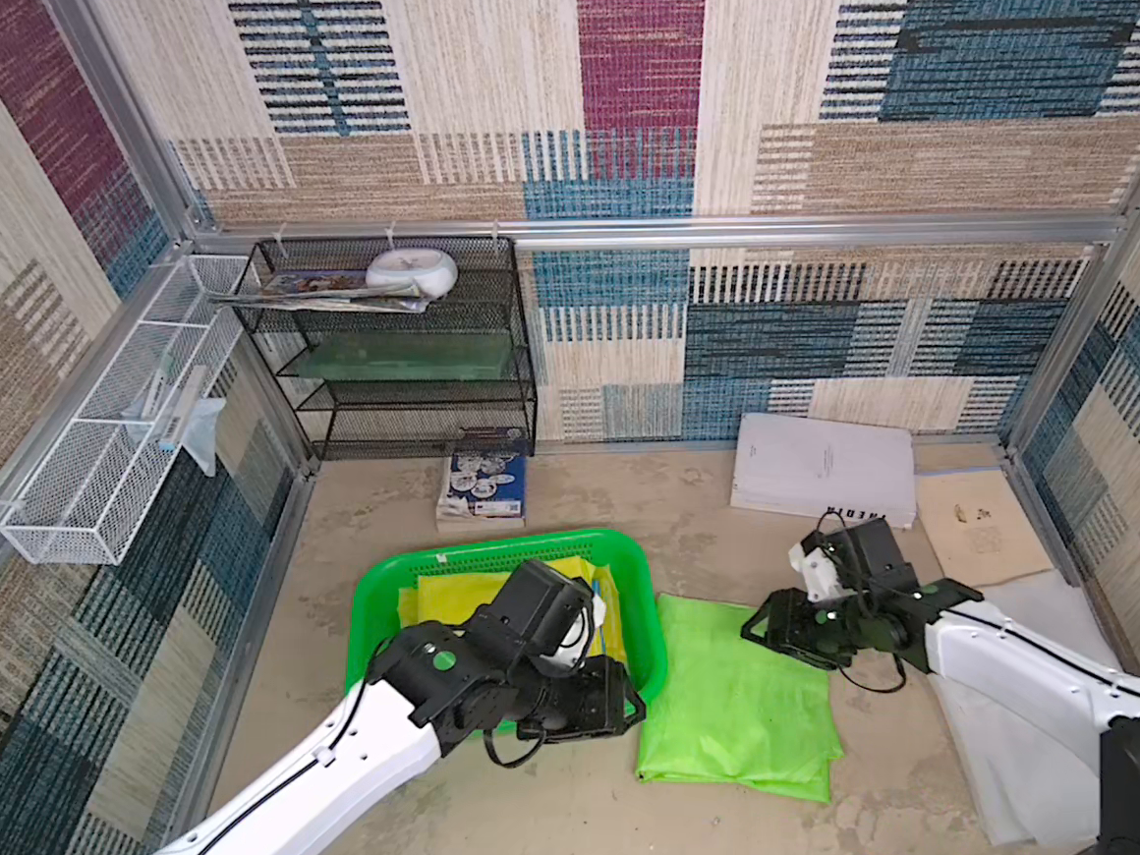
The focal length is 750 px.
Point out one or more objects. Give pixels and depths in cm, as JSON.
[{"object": "black wire mesh shelf", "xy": [424, 344], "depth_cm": 108.4}, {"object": "magazines on shelf", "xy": [347, 294], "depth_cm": 80.7}, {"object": "white round object on shelf", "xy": [431, 273], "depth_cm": 89.9}, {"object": "beige paper booklet", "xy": [976, 534], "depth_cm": 111.2}]
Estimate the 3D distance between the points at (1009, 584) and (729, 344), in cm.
52.7
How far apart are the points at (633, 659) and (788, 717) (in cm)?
20.6
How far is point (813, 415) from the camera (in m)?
1.24
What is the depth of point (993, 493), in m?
1.16
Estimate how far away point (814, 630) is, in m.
0.79
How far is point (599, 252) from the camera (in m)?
1.00
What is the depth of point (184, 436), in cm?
77.5
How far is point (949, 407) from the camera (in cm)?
122.6
